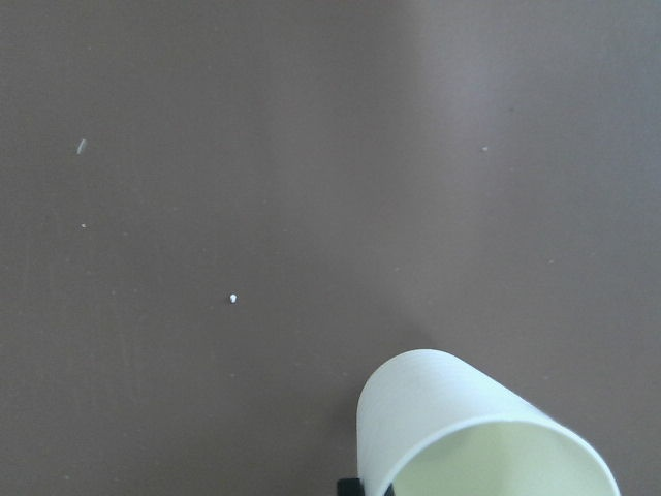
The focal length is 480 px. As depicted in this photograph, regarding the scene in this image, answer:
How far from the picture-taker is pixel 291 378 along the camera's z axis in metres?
0.225

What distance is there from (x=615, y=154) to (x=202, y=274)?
21.0cm

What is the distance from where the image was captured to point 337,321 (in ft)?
0.746

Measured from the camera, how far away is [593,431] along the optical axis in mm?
231

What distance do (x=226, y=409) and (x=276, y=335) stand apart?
0.135ft

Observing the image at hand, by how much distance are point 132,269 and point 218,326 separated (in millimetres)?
48

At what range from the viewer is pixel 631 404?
23.3 centimetres

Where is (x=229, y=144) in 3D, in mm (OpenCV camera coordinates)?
(-48, -51, 228)

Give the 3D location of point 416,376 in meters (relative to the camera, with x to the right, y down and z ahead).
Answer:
(0.036, 0.053, 0.203)

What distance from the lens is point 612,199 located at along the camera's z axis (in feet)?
0.776

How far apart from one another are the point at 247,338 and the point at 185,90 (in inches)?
4.77

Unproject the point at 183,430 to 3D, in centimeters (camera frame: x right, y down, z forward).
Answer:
(-6.8, 8.3, 22.2)

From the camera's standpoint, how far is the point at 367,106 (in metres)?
0.232

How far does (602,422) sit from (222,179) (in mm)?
217

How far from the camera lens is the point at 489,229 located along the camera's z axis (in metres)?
0.233

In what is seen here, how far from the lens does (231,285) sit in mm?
226

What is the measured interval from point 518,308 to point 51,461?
0.752 ft

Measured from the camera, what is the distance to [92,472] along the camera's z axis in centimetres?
21.9
